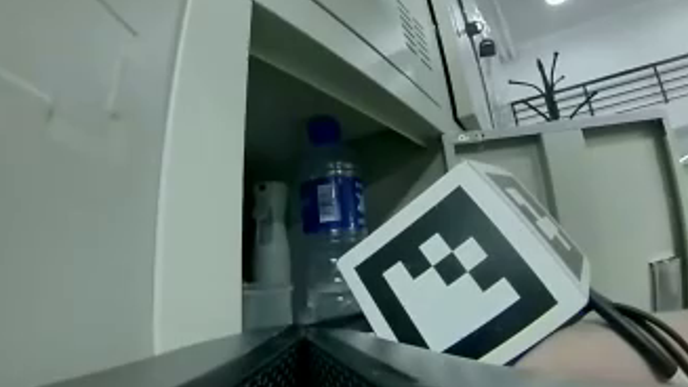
### What's the depth of the blue label at column 331, row 202 in this frame?
1. 27.7 cm
2. 13.3 cm
1.

### Could you tell me whether the blue label at column 331, row 202 would fit into a gap 11 cm wide?
1. No
2. Yes
2.

